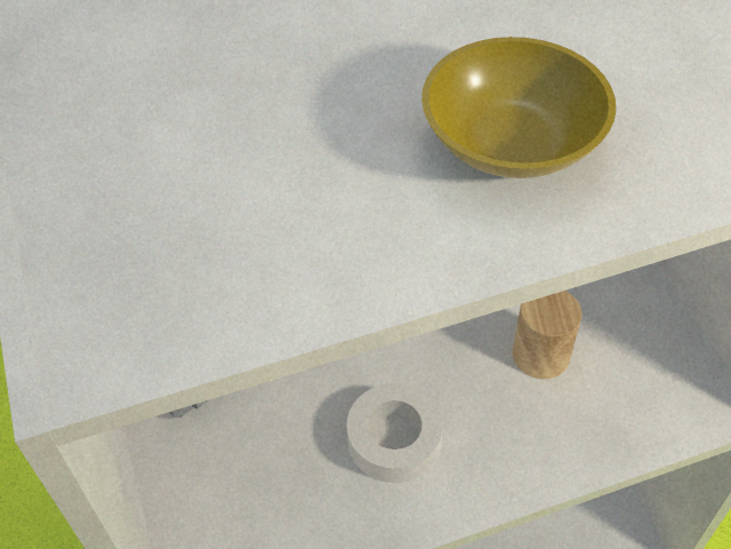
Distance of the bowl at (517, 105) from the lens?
~40.9 cm.
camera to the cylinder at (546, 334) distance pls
~55.8 cm.
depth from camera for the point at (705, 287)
~59.8 cm.
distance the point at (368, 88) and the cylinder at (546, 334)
~20.7 cm.
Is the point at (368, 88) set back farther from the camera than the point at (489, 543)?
Nope.
